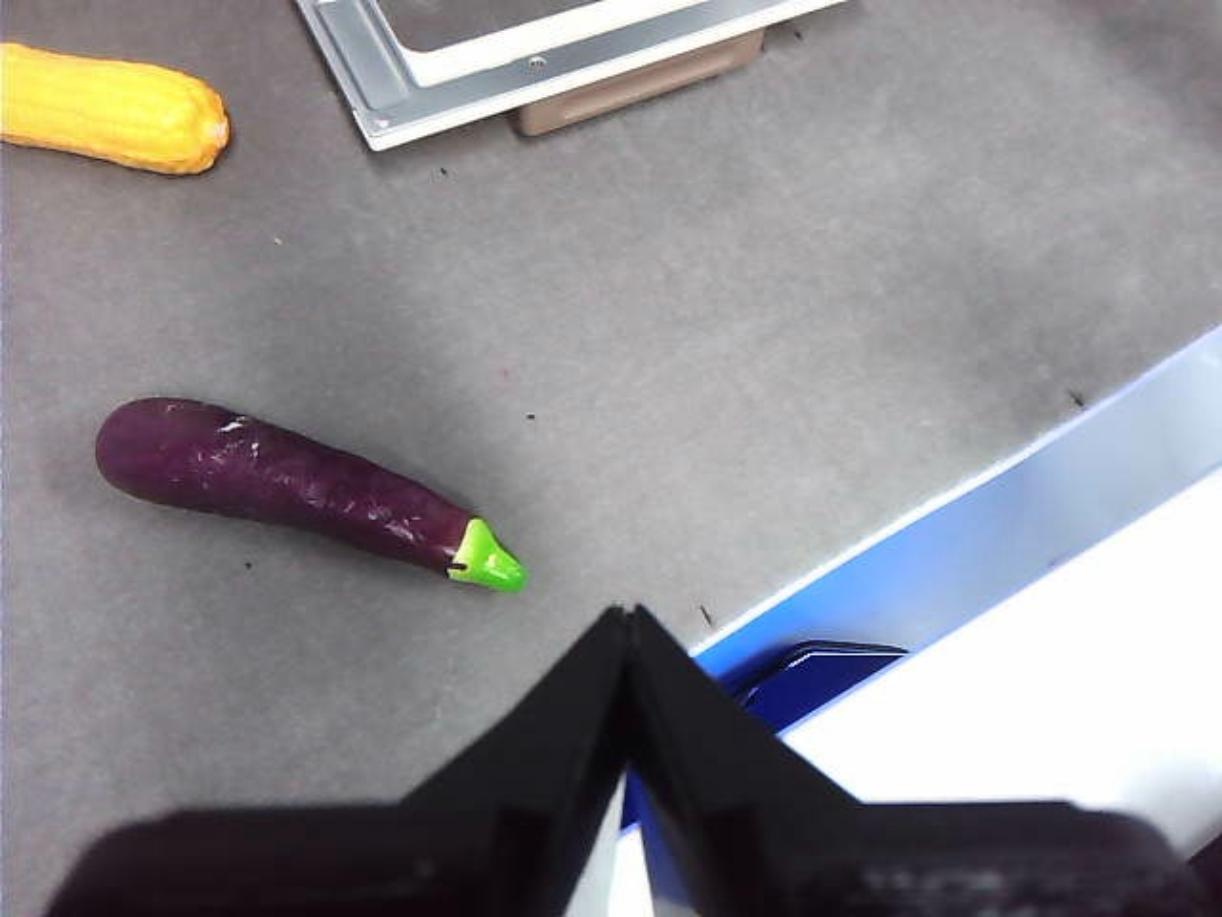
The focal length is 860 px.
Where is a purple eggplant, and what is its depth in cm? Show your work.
Position in the image: (287, 482)
Endpoints: (99, 432), (493, 533)
Size in pixels = √((493 − 99)² + (533 − 432)²) = 407 px
True size ≈ 15.1 cm
Distance from the camera = focal length × true size / size in pixels = 860 × 15.1 / 407 = 31.9 cm
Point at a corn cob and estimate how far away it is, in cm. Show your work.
Position in the image: (109, 106)
Endpoints: (102, 158), (121, 61)
Size in pixels = √((121 − 102)² + (158 − 61)²) = 99 px
True size ≈ 4.2 cm
Distance from the camera = focal length × true size / size in pixels = 860 × 4.2 / 99 = 36.5 cm
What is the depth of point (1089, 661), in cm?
39.5
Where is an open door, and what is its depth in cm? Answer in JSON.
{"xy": [535, 60], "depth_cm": 39.0}
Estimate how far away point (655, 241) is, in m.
0.425
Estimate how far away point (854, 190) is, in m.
0.448
